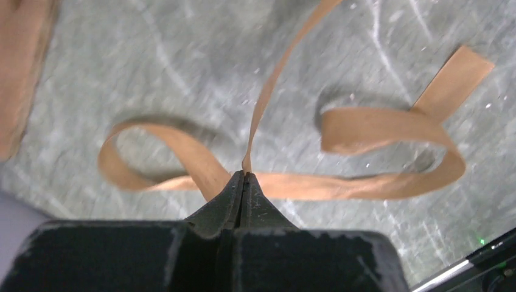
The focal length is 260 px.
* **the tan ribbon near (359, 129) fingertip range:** 10.4cm.
